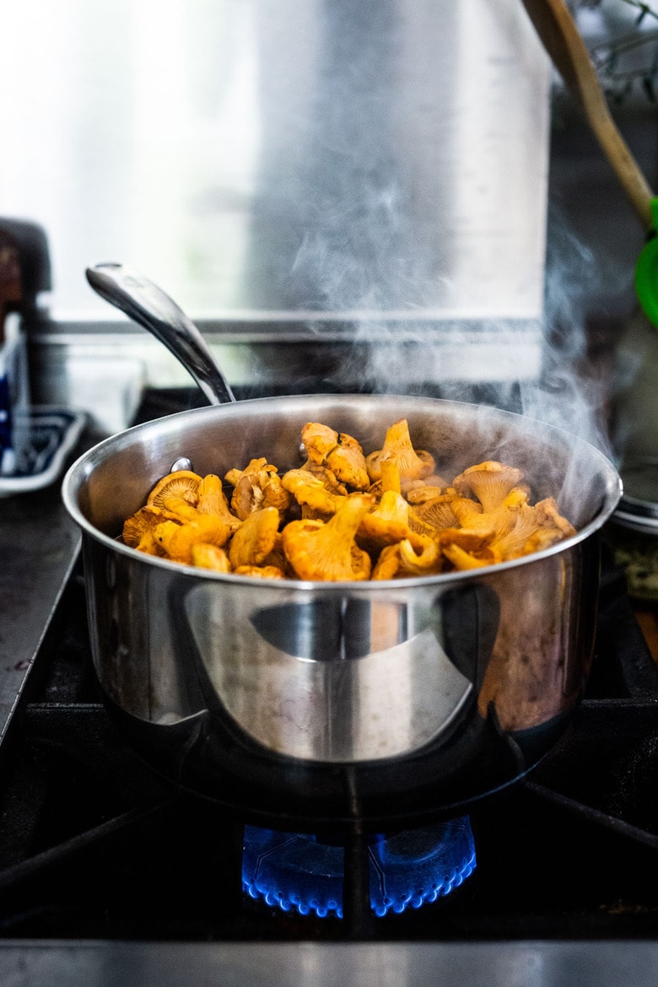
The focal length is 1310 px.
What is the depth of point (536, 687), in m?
0.470
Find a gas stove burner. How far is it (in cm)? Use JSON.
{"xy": [388, 865], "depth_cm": 52.7}
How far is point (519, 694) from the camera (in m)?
0.466
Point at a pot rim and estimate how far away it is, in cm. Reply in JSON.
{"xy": [333, 587], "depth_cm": 42.2}
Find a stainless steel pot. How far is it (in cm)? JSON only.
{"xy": [343, 644], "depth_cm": 43.4}
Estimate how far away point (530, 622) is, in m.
0.456
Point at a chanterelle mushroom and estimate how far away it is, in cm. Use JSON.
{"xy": [330, 544], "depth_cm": 48.4}
